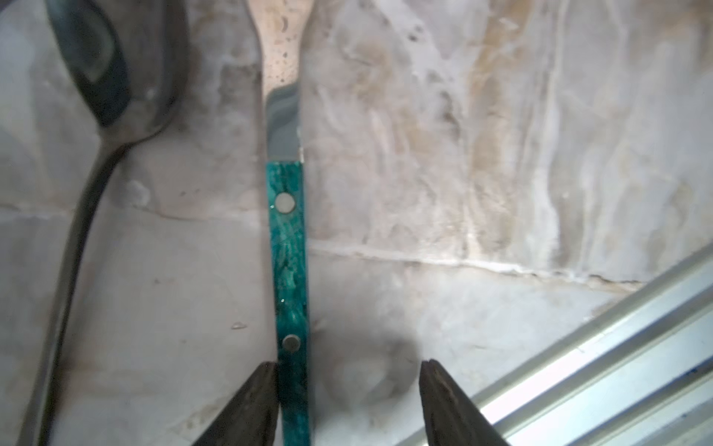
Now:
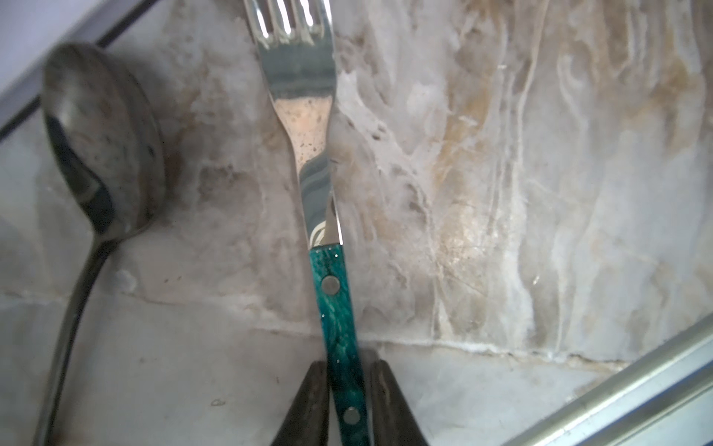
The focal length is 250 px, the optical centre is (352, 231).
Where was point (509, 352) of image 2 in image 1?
[533, 273]
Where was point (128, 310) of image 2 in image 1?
[140, 226]
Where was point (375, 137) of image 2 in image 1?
[412, 38]
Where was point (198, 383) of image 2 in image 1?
[218, 305]
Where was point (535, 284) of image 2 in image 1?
[563, 202]
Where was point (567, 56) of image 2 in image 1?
out of view
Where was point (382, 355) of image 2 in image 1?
[409, 277]
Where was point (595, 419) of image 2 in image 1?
[608, 338]
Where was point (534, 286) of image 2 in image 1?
[561, 205]
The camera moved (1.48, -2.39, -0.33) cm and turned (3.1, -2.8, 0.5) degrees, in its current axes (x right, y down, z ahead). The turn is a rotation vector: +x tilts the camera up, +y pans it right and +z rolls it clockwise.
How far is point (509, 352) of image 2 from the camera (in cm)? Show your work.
Same point in image 1: (533, 273)
Lens distortion: small, but non-square pixels can throw off triangulation
Depth by eye: about 9.5 cm
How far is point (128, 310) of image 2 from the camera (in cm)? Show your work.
Same point in image 1: (140, 226)
Lens distortion: small
With the camera's turn undone = (140, 226) rotated by (-3.1, 2.8, -0.5) degrees = (160, 241)
Shift in y = 241 - 310 = -69 px
Pixels from centre = 241 - 231 = 10 px
Depth = (focal length * move down - pixels from centre * move ahead) / shift = (250 * (-2.39) - 10 * (-0.33)) / (-69) = (-597.5 - (-3.3)) / (-69) = -594.2 / (-69) = 8.6 cm
